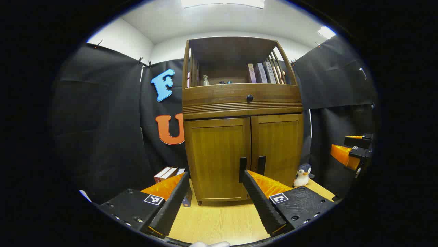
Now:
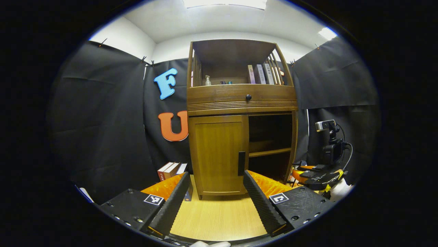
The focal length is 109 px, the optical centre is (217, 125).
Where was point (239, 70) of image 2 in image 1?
[239, 70]
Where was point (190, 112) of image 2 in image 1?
[186, 114]
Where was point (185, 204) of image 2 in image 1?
[184, 210]
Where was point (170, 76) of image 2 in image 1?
[167, 77]
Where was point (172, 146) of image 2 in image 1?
[170, 150]
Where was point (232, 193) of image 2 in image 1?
[233, 199]
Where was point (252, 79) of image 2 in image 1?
[253, 78]
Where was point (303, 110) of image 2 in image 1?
[305, 111]
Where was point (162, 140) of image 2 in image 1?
[159, 143]
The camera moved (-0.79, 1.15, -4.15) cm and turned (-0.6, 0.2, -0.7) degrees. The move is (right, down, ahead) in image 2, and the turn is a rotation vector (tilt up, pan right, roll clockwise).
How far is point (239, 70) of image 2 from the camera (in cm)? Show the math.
Same point in image 1: (239, 70)
Lens distortion: too large to triangulate
Estimated depth ≈ 82.0 cm
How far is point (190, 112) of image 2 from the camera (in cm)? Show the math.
Same point in image 1: (186, 114)
Lens distortion: small
Without the rotation = (186, 114) rotated by (0.6, -0.2, 0.7) degrees = (186, 112)
Shift in x = 186 - 190 = -4 px, too small to triangulate
Estimated depth ≈ 47.2 cm
